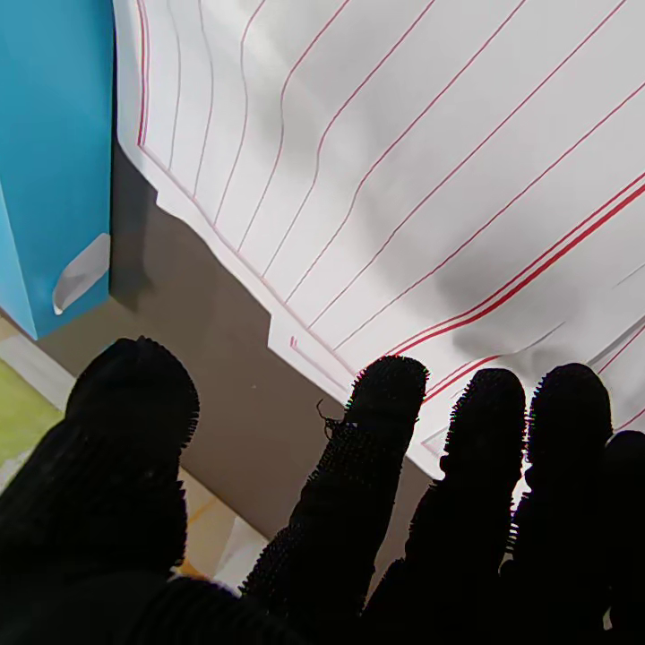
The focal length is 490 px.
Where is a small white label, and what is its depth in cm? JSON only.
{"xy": [81, 270], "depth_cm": 29.7}
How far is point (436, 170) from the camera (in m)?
0.151
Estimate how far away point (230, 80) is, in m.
0.174
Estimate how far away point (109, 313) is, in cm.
37.5
